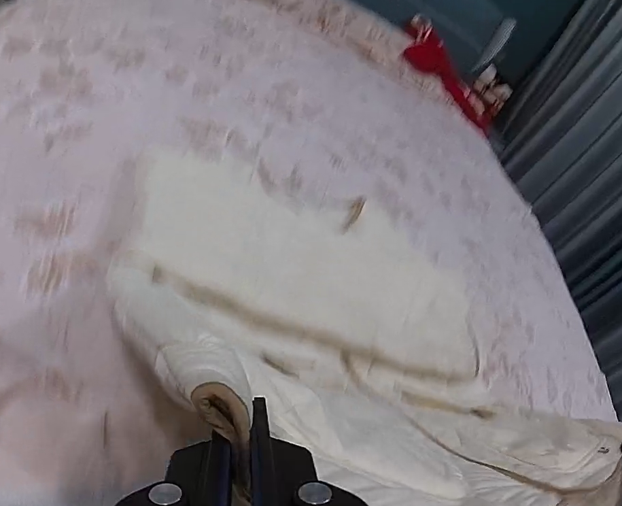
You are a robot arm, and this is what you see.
(1) Say the depth of point <476, 44>.
Solution: Close to 2.00 meters.
(2) quick check: point <595, 264> or point <30, 379> closer to cam?
Solution: Point <30, 379>, by the look of it.
(3) Depth reading at point <591, 198>?
Solution: Roughly 1.72 meters from the viewpoint.
